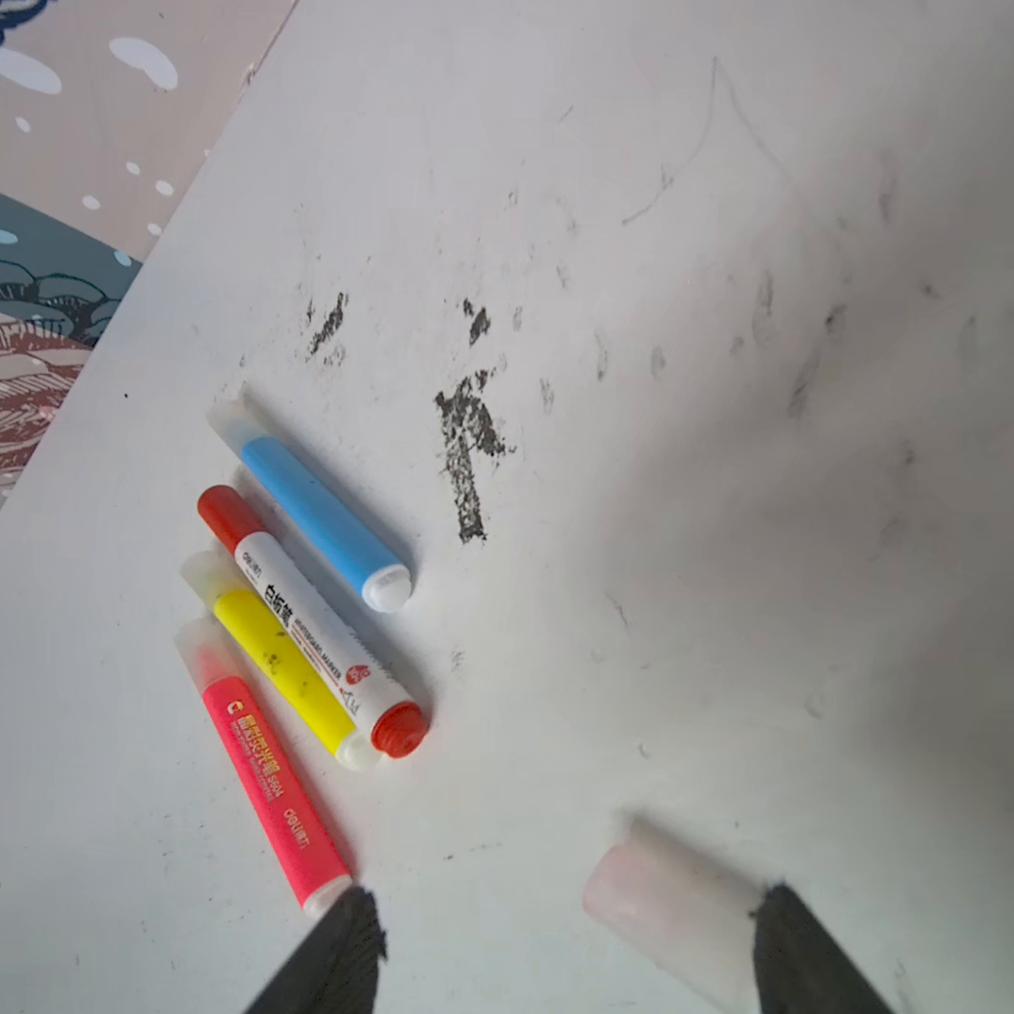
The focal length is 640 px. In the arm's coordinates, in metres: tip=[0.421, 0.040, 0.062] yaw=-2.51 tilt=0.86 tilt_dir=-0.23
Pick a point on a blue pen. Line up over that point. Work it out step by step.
Blue pen: pixel (353, 549)
Going straight down, the gripper lands at: (706, 838)
Gap right in the image ~ -0.106 m
Gap up in the image ~ 0.067 m
Image right, in the arm's axes = (cos(yaw), sin(yaw)) = (cos(-2.51), sin(-2.51)) = (-0.807, -0.590)
Image up, in the arm's axes = (-sin(yaw), cos(yaw)) = (0.590, -0.807)
Move = gap right * image right + gap up * image up = -0.106 * (-0.807, -0.590) + 0.067 * (0.590, -0.807) = (0.125, 0.008) m
New position = tip + move = (0.421, 0.040) + (0.125, 0.008) = (0.546, 0.048) m
Distance to move = sqrt(0.125**2 + 0.008**2) = 0.125 m
Lined up already (within 0.02 m)? 0.125 >= 0.02, so no
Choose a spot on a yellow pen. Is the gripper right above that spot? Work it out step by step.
Yellow pen: pixel (208, 569)
Going straight down, the gripper lands at: (706, 838)
Gap right in the image ~ -0.207 m
Gap up in the image ~ 0.070 m
Image right, in the arm's axes = (cos(yaw), sin(yaw)) = (cos(-2.51), sin(-2.51)) = (-0.807, -0.590)
Image up, in the arm's axes = (-sin(yaw), cos(yaw)) = (0.590, -0.807)
Move = gap right * image right + gap up * image up = -0.207 * (-0.807, -0.590) + 0.070 * (0.590, -0.807) = (0.208, 0.066) m
New position = tip + move = (0.421, 0.040) + (0.208, 0.066) = (0.629, 0.106) m
Distance to move = sqrt(0.208**2 + 0.066**2) = 0.218 m
Lined up (within 0.02 m)? 0.218 >= 0.02, so no
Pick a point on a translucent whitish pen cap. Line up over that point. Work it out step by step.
Translucent whitish pen cap: pixel (674, 904)
Going straight down, the gripper lands at: (706, 838)
Gap right in the image ~ -0.009 m
Gap up in the image ~ -0.014 m
Image right, in the arm's axes = (cos(yaw), sin(yaw)) = (cos(-2.51), sin(-2.51)) = (-0.807, -0.590)
Image up, in the arm's axes = (-sin(yaw), cos(yaw)) = (0.590, -0.807)
Move = gap right * image right + gap up * image up = -0.009 * (-0.807, -0.590) + (-0.014) * (0.590, -0.807) = (-0.001, 0.017) m
New position = tip + move = (0.421, 0.040) + (-0.001, 0.017) = (0.420, 0.057) m
Distance to move = sqrt((-0.001)**2 + 0.017**2) = 0.017 m
Lined up already (within 0.02 m)? 0.017 < 0.02, so yes
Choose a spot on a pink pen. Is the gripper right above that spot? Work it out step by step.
Pink pen: pixel (315, 868)
Going straight down, the gripper lands at: (706, 838)
Gap right in the image ~ -0.129 m
Gap up in the image ~ -0.025 m
Image right, in the arm's axes = (cos(yaw), sin(yaw)) = (cos(-2.51), sin(-2.51)) = (-0.807, -0.590)
Image up, in the arm's axes = (-sin(yaw), cos(yaw)) = (0.590, -0.807)
Move = gap right * image right + gap up * image up = -0.129 * (-0.807, -0.590) + (-0.025) * (0.590, -0.807) = (0.089, 0.096) m
New position = tip + move = (0.421, 0.040) + (0.089, 0.096) = (0.510, 0.136) m
Distance to move = sqrt(0.089**2 + 0.096**2) = 0.131 m
Lined up (within 0.02 m)? 0.131 >= 0.02, so no
